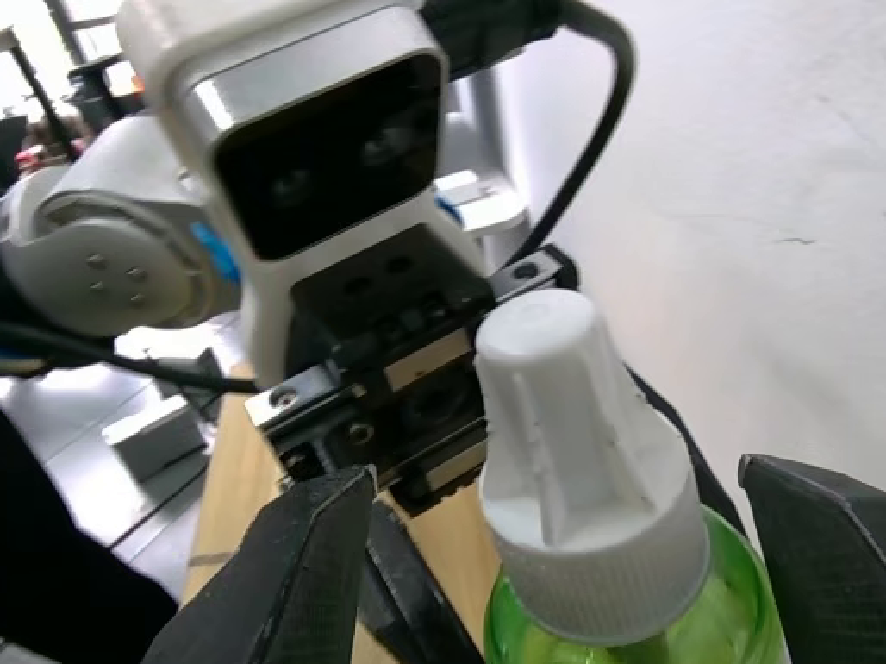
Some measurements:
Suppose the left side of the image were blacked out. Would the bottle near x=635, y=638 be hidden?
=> No
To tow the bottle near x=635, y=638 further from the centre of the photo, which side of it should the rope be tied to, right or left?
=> Right
